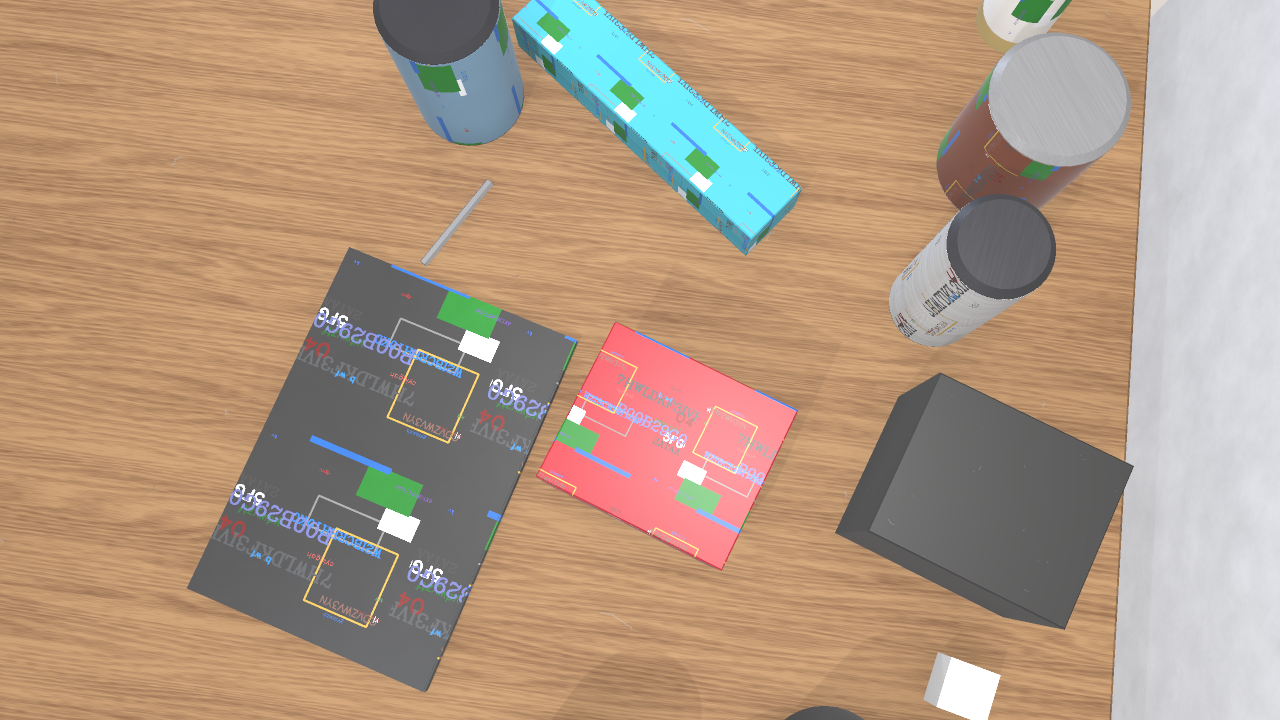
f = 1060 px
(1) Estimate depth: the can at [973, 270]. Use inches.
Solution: 20.1 in
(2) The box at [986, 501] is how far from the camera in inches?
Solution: 21.0 in
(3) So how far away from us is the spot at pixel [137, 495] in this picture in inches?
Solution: 24.7 in
